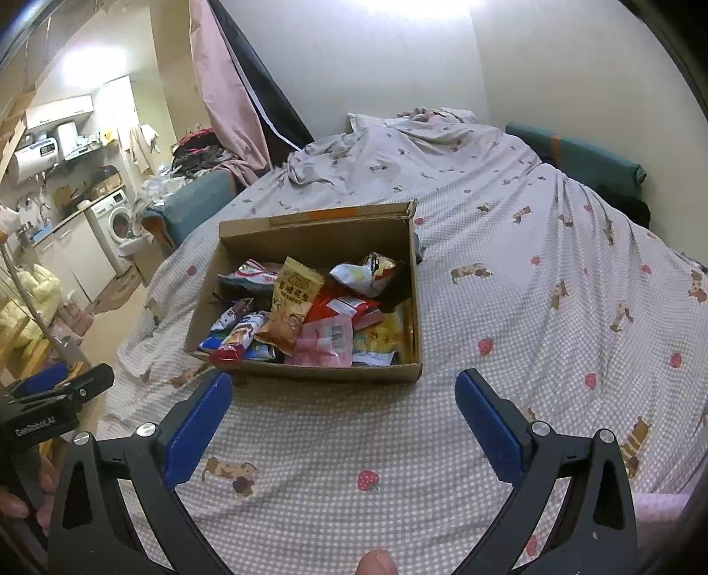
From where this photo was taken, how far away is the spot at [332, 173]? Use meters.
1.039 m

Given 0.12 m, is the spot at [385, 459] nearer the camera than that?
No

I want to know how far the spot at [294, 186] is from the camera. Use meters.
1.044 m

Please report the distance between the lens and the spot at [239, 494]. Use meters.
0.216 m

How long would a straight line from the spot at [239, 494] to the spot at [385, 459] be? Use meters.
0.160 m

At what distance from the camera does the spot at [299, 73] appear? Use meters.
1.216 m

